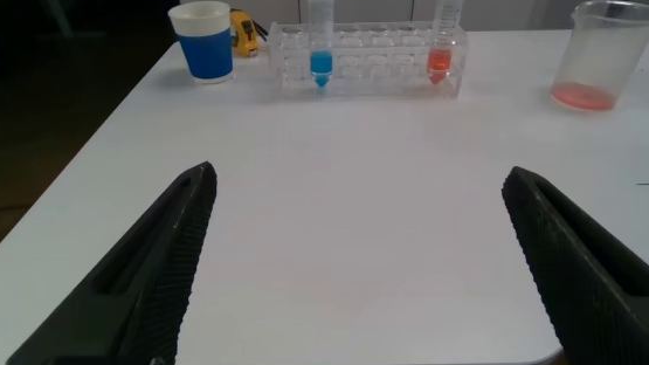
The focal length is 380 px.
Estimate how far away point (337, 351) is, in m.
0.23
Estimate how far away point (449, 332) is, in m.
0.24
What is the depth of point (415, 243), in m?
0.30
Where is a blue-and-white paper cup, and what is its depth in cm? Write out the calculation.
Pixel: (199, 39)
Edge pixels: (180, 43), (231, 41)
Size in pixels = √((231 − 180)² + (43 − 41)²) = 51 px
True size ≈ 6.4 cm
Distance = focal length × true size / size in pixels = 380 × 6.4 / 51 = 47.7 cm
